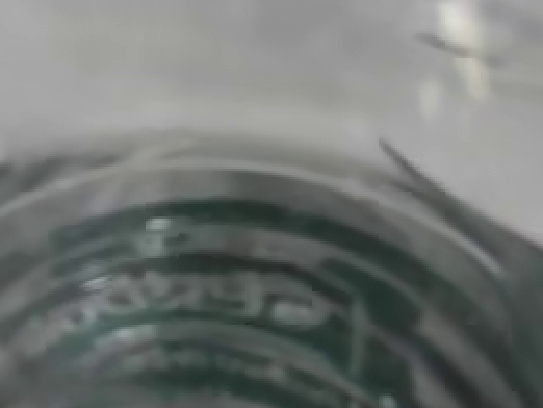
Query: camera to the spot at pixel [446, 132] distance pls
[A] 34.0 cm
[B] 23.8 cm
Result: A
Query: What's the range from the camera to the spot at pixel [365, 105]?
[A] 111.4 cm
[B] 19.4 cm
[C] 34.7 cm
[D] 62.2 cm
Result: C
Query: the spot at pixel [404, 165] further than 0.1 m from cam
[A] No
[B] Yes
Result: B
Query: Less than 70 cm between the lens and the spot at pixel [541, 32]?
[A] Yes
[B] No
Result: A
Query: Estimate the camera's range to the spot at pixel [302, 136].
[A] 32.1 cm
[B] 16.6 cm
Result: A
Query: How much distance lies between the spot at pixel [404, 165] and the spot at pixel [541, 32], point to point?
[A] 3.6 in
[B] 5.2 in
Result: B
